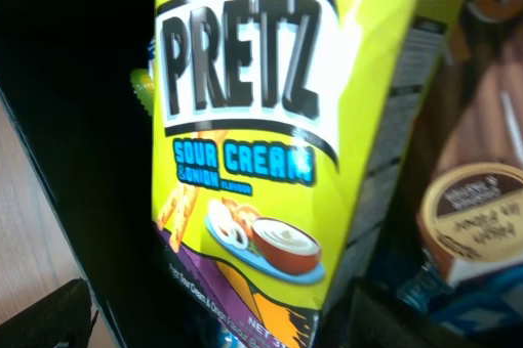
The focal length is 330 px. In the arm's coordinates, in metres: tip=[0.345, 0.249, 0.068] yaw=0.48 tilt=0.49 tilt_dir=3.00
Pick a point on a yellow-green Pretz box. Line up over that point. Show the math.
Yellow-green Pretz box: at (292, 77)
Spot straight below the gripper: (226, 288)
Gap right in the picture ≈ 0.022 m
Gap up in the picture ≈ 0.060 m
Picture right, in the arm's axes = (cos(yaw), sin(yaw)) = (cos(0.48), sin(0.48)) = (0.887, 0.462)
Picture up, in the arm's axes = (-sin(yaw), cos(yaw)) = (-0.462, 0.887)
Move = gap right × picture right + gap up × picture up = 0.022 × (0.887, 0.462) + 0.060 × (-0.462, 0.887) = (-0.008, 0.063) m
Target = tip + move = (0.345, 0.249) + (-0.008, 0.063) = (0.337, 0.312) m
Distance to move = √((-0.008)² + 0.063²) = 0.064 m
Already lined up (within 0.02 m)? 0.064 ≥ 0.02, so no
